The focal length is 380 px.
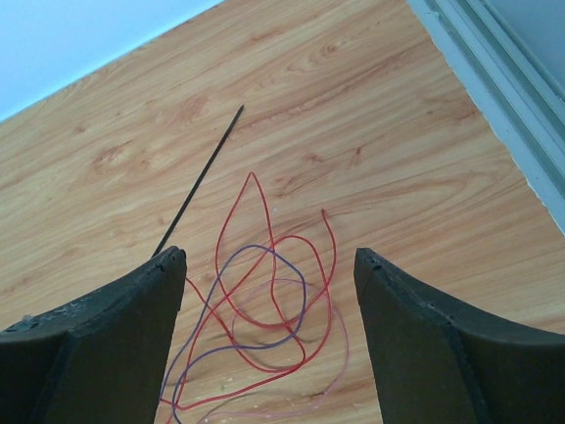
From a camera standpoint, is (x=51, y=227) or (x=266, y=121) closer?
(x=266, y=121)

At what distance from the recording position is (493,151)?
29.6cm

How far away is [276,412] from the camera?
278 mm

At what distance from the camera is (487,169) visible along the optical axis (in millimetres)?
292

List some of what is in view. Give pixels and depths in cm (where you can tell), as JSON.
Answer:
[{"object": "grey wall rail", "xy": [508, 101], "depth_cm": 31.6}, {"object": "zip tie", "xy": [196, 186]}, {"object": "wires", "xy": [274, 297]}]

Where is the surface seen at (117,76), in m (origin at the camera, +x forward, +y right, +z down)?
(0.479, -0.213, -0.174)

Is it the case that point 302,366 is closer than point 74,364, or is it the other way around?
point 74,364

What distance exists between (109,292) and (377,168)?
26.3 centimetres

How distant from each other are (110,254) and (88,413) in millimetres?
336

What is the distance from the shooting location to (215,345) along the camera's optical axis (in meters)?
0.31

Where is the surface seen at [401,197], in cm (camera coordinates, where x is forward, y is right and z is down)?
(30.6, 9.5, -1.2)

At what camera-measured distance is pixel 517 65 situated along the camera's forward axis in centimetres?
33.1

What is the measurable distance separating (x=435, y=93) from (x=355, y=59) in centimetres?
8.6

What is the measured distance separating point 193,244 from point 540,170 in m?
0.29

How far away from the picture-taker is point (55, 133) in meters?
0.48

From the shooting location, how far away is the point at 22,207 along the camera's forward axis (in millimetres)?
449

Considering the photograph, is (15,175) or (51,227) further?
(15,175)

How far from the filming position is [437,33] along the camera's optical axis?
1.160 ft
